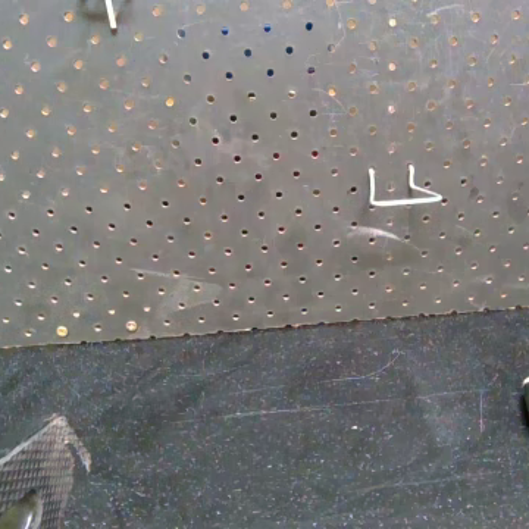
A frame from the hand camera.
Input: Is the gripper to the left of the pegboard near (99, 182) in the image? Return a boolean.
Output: false
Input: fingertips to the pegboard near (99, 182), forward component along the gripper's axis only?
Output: The pegboard near (99, 182) lies ahead of the gripper tips, along the gripper axis, by 0.228 m.
